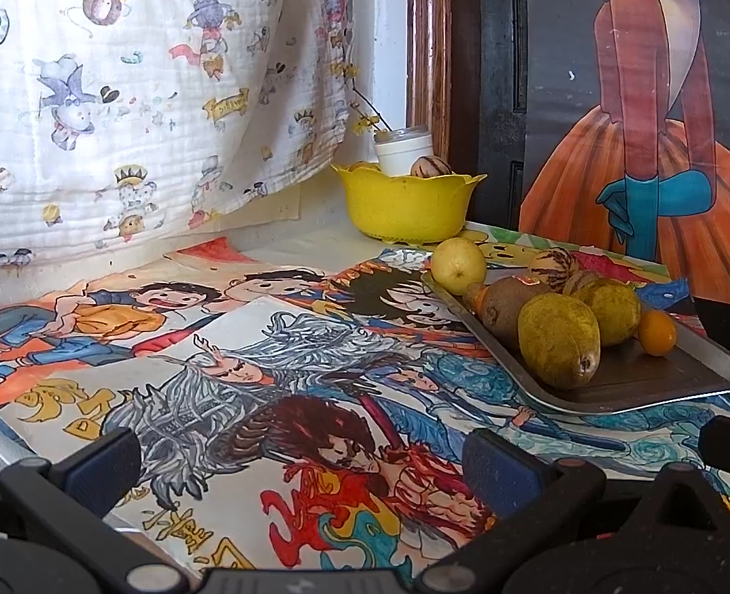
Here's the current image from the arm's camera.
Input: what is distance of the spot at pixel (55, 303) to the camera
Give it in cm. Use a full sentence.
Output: In this image, the depth of the spot at pixel (55, 303) is roughly 36.2 centimeters.
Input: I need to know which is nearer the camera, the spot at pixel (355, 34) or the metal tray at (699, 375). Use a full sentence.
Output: Between the spot at pixel (355, 34) and the metal tray at (699, 375), the one more in the foreground is the metal tray at (699, 375).
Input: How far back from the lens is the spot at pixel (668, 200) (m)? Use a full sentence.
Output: In camera coordinates, the spot at pixel (668, 200) has a depth of 0.873 meters.
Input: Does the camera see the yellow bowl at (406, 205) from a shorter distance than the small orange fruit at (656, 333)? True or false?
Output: False
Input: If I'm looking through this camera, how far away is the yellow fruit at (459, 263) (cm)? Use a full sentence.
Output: From where the picture was taken, the yellow fruit at (459, 263) is about 46.4 centimeters away.
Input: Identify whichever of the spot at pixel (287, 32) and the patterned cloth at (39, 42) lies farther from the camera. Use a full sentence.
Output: Ranking the spot at pixel (287, 32) and the patterned cloth at (39, 42) by depth, the farther comes out as the spot at pixel (287, 32).
